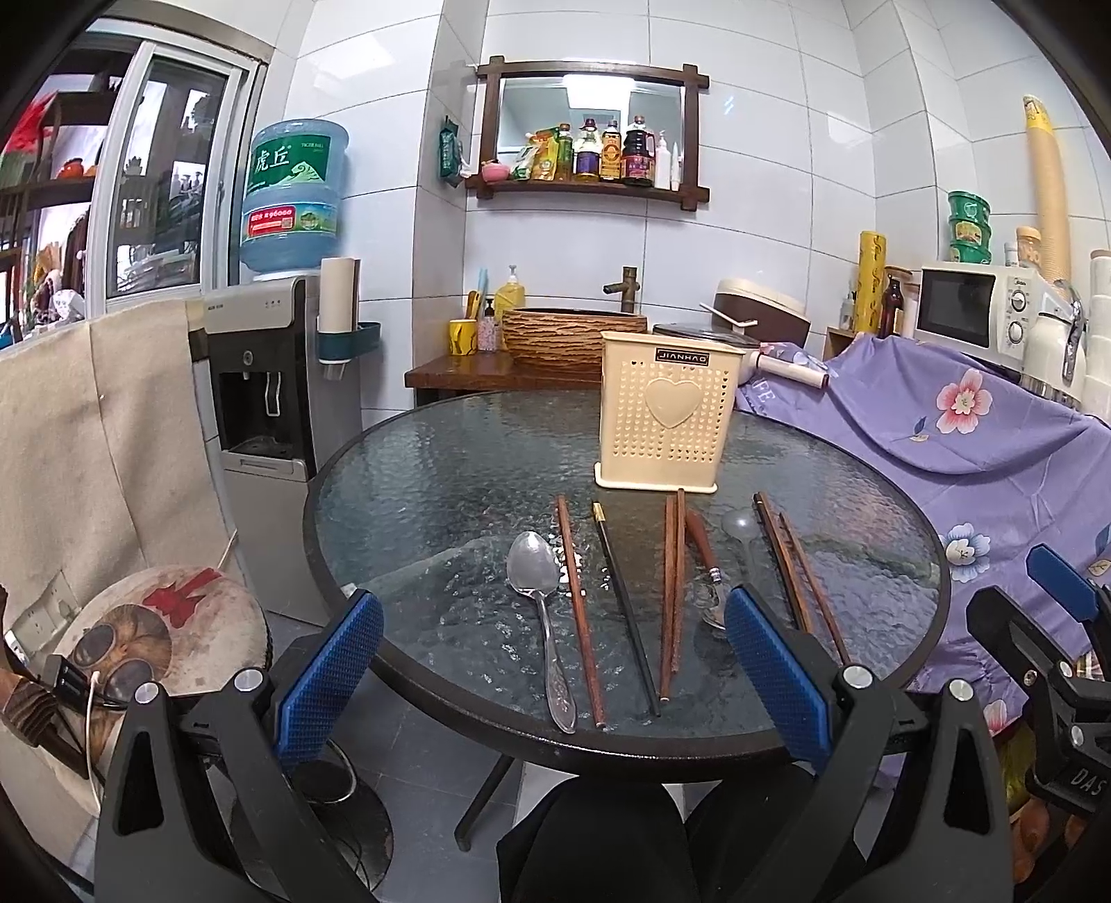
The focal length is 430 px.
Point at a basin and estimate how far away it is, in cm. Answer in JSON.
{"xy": [572, 337], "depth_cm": 94.7}
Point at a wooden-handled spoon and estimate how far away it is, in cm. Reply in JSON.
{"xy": [705, 556], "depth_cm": 31.8}
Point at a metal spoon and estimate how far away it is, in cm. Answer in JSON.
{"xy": [538, 591], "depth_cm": 28.3}
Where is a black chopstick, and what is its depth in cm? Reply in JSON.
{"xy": [627, 610], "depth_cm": 26.8}
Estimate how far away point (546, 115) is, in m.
1.066
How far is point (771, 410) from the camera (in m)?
0.900
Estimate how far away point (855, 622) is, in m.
0.248
